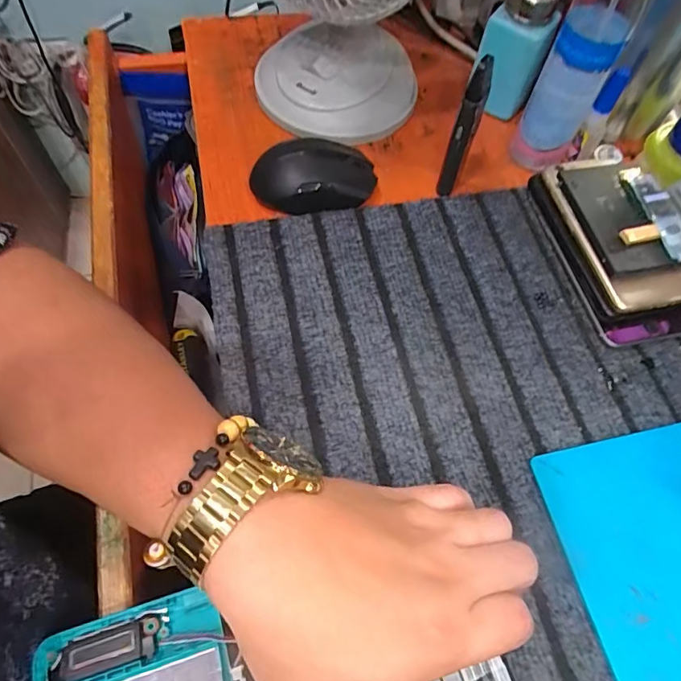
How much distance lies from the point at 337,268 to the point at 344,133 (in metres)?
0.150

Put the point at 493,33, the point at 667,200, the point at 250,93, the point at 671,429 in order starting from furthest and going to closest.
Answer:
1. the point at 250,93
2. the point at 493,33
3. the point at 667,200
4. the point at 671,429

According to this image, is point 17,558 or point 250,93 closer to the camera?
point 17,558

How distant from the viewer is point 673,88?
0.408 m

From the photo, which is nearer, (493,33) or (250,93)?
(493,33)

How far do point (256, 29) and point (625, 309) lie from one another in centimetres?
50.4

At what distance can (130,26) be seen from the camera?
1.162m

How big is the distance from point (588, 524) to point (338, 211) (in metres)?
0.290

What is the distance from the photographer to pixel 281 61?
0.479m

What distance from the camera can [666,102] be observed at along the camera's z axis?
16.50 inches

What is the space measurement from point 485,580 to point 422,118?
41.7 centimetres

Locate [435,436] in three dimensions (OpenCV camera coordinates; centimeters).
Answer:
(6.3, 6.3, 31.2)

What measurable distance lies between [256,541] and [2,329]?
0.167 meters

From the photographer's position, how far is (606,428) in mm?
321

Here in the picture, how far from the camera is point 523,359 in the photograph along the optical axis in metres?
0.344

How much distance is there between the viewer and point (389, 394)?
1.068 feet

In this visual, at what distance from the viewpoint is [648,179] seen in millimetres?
373

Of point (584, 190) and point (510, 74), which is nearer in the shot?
point (584, 190)

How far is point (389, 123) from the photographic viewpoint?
1.498ft

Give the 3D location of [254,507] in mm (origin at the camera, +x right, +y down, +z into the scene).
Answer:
(-35, 67, 191)

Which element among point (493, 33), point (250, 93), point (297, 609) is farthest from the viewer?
point (250, 93)

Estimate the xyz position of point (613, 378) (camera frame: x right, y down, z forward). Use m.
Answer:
(0.195, 0.027, 0.339)

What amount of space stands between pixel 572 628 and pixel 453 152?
33.4 cm
